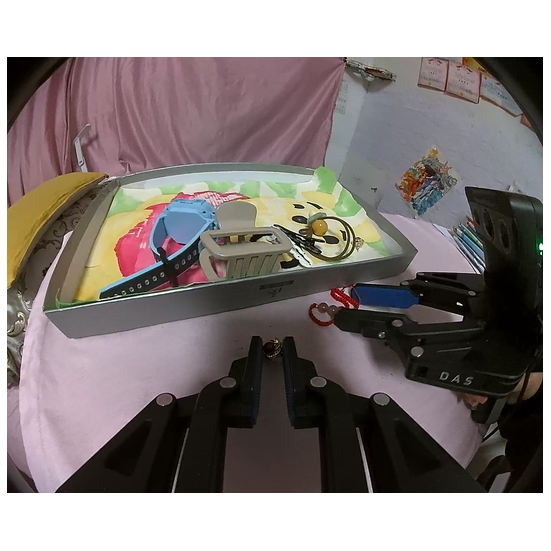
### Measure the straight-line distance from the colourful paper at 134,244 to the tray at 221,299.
4.8 inches.

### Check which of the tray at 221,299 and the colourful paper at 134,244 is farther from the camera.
The colourful paper.

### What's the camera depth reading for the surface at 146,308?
4.1 inches.

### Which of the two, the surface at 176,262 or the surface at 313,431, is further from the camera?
The surface at 176,262.

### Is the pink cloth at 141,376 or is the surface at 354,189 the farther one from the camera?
The surface at 354,189.

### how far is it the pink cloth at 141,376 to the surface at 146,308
1.7 inches.

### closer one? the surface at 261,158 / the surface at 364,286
The surface at 364,286.

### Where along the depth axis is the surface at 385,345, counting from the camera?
5.8 inches.

